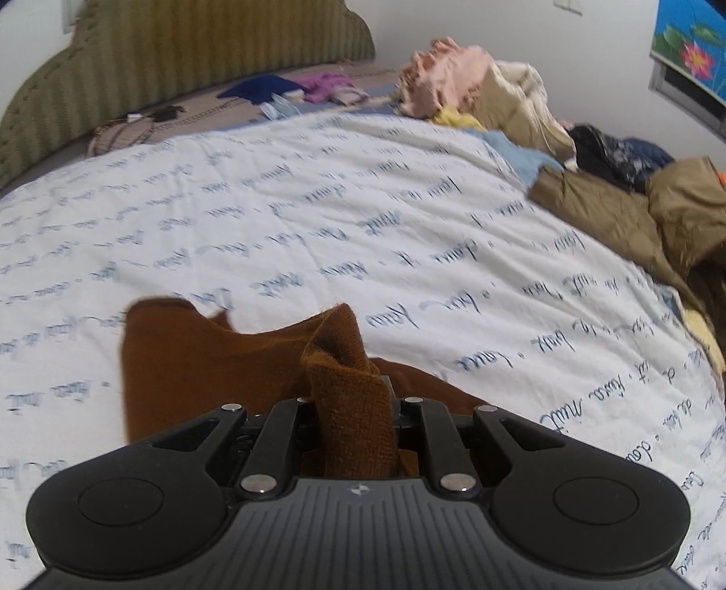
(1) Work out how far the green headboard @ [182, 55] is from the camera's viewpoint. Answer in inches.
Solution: Estimated at 33.6 inches.
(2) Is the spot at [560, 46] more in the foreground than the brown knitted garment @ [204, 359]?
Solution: No
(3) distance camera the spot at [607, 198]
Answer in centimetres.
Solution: 36.3 centimetres.
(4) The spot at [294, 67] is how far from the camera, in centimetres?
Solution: The camera is 133.9 centimetres from the spot at [294, 67].
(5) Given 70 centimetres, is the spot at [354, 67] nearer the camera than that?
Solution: No
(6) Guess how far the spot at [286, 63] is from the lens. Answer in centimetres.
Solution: Looks like 128.8 centimetres.
